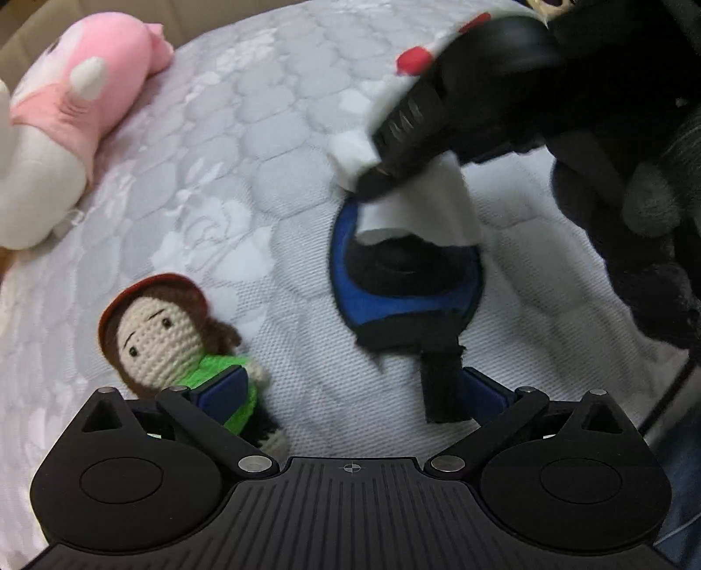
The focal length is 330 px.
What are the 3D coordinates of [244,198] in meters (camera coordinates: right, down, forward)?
(-0.087, -0.075, 0.247)

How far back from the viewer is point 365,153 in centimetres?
17.2

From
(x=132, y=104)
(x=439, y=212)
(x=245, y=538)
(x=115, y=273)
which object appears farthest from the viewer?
(x=132, y=104)

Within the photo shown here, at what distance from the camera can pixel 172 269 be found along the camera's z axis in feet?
0.740

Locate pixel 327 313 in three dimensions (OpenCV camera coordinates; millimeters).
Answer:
(-15, 13, 198)

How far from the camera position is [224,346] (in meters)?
0.179

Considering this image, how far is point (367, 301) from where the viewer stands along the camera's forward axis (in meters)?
0.186

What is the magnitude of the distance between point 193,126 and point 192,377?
300 mm

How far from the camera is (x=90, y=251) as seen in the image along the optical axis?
0.253m

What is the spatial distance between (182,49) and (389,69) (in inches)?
19.07

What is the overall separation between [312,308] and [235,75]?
36.4 cm

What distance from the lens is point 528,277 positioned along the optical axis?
0.189m

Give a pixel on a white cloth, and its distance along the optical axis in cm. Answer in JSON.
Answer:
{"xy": [421, 197], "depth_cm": 15.3}

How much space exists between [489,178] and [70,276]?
15.86 inches

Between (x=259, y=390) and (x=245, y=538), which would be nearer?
(x=245, y=538)

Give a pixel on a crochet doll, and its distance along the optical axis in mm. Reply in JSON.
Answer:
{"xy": [162, 333], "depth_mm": 148}

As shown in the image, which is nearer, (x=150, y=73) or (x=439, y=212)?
(x=439, y=212)

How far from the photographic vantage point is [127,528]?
1.35 inches

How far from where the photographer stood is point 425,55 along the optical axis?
27.4 centimetres
